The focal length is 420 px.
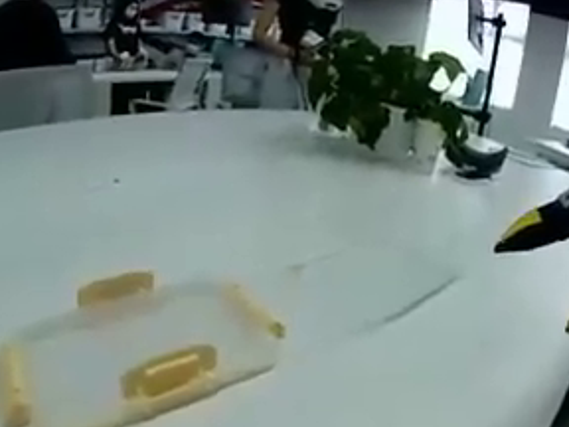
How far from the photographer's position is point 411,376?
26.8 cm

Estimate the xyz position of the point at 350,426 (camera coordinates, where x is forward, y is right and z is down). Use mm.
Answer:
(223, 39, 125)

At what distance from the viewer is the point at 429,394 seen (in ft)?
0.830

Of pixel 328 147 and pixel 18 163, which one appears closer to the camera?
pixel 18 163

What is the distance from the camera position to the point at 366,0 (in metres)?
5.984

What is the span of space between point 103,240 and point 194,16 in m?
4.733

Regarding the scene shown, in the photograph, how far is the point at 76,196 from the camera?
0.514m

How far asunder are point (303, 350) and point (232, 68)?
8.019ft

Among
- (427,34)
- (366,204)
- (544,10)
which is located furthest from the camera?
(427,34)

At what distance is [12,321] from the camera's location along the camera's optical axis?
269 millimetres

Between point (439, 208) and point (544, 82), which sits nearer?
point (439, 208)

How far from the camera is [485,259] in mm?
482

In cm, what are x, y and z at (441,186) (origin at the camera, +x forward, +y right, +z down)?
(77.3, 30.2, -5.8)

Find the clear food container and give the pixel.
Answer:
[131, 362]

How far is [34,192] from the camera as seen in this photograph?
0.523 m

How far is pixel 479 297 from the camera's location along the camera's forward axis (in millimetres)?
388

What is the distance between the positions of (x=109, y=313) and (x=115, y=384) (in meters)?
0.072

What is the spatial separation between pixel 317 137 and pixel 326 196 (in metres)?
0.459
